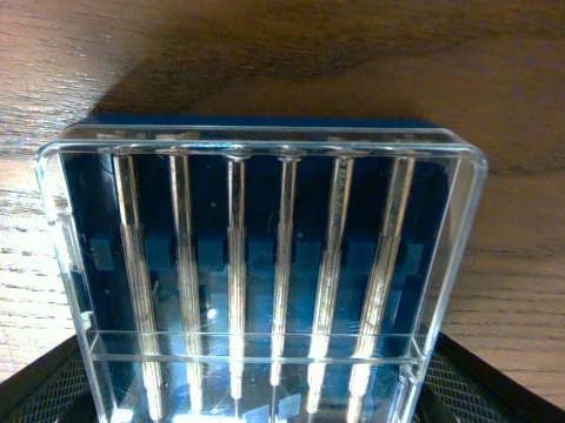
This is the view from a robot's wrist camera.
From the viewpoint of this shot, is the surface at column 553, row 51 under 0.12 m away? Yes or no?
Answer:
Yes
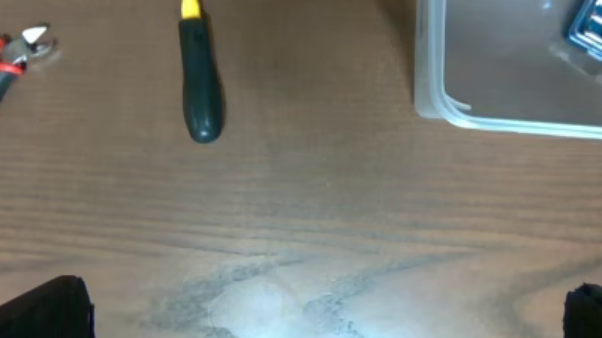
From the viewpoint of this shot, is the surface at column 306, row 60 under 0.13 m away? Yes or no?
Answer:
No
